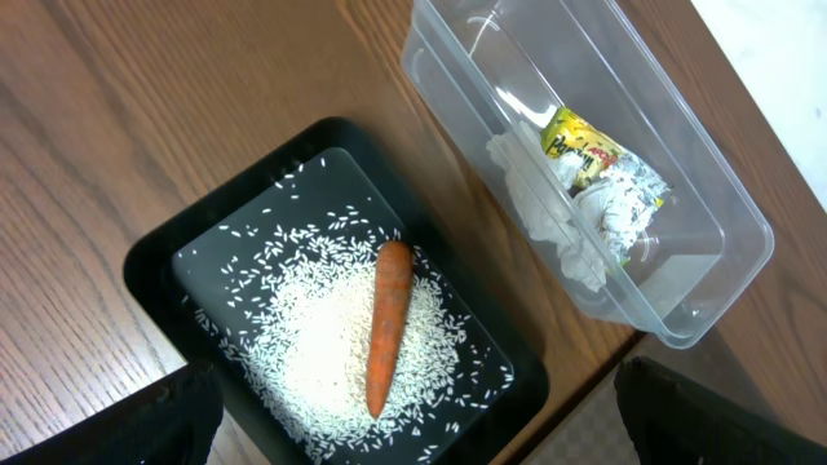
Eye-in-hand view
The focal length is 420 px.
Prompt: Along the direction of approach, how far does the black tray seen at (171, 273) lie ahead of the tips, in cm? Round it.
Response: Roughly 19 centimeters.

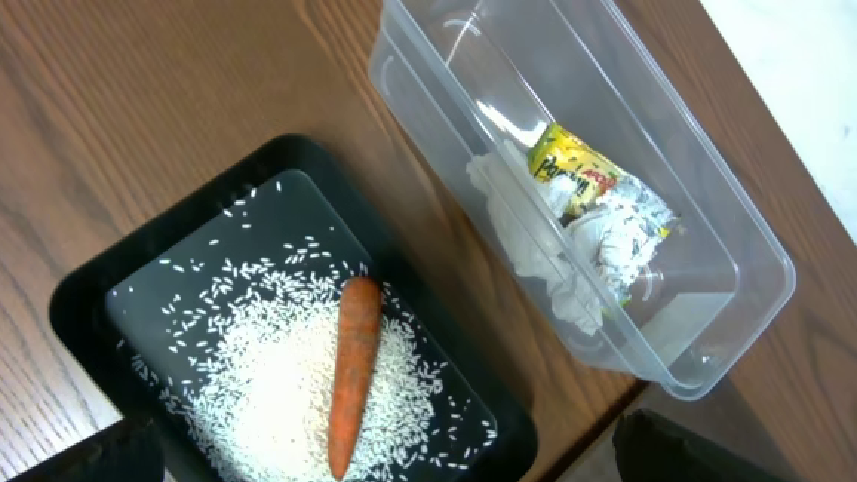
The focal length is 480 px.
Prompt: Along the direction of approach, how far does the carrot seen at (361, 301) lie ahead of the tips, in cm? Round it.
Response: Roughly 20 centimeters.

